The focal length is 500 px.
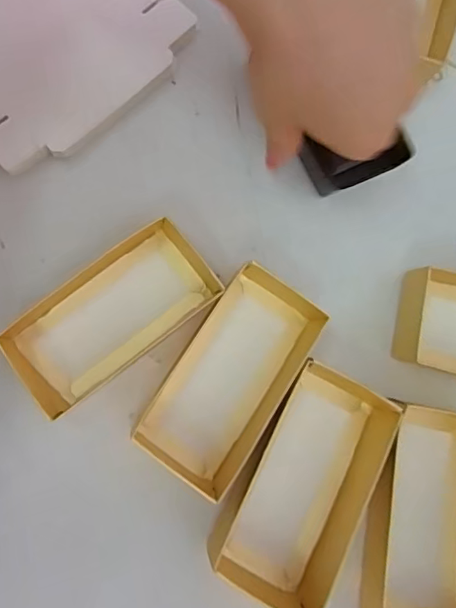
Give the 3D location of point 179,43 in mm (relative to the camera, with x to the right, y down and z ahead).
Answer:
(-32, -169, 298)

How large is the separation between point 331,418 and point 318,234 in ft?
0.364

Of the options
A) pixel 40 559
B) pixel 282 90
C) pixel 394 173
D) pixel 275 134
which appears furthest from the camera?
pixel 394 173

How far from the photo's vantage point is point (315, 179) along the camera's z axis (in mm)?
321

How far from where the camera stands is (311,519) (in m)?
0.315

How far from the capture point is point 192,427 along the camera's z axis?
30.3 cm

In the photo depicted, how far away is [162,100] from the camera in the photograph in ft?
1.017

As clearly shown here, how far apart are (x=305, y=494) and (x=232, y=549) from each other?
5.1 centimetres

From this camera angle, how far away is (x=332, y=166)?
0.313 meters

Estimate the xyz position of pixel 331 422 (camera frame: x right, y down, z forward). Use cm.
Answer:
(5.7, 6.4, 32.0)

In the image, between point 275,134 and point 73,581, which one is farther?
point 73,581

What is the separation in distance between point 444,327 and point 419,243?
5.3 centimetres

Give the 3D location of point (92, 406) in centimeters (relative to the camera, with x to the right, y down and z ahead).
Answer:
(-8.1, 5.6, 29.3)

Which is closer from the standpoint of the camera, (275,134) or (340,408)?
(275,134)

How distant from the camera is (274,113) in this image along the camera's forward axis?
0.749ft

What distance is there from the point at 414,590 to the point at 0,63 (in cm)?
38.9

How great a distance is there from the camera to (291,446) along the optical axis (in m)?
0.317

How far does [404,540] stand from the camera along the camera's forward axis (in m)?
0.330

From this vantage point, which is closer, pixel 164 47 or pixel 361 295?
pixel 164 47

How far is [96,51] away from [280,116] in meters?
0.141

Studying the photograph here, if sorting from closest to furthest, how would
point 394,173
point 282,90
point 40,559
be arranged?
1. point 282,90
2. point 40,559
3. point 394,173

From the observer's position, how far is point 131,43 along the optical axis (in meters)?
0.289

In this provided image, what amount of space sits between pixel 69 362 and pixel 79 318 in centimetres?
2.6
